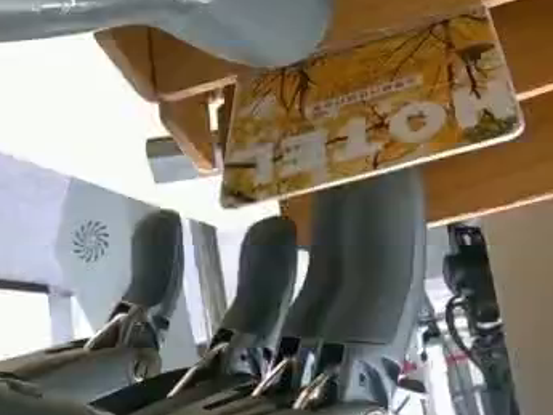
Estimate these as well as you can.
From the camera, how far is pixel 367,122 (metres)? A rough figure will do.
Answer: Around 0.13 m.
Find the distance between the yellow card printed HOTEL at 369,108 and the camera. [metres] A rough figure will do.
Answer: Around 0.13 m.
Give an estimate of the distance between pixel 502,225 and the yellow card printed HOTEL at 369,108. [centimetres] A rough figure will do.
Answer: Around 25 cm.
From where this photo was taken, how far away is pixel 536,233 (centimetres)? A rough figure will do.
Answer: Around 34 cm.
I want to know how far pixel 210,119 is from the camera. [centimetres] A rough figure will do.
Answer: Around 18 cm.
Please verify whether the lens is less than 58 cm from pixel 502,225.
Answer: Yep.
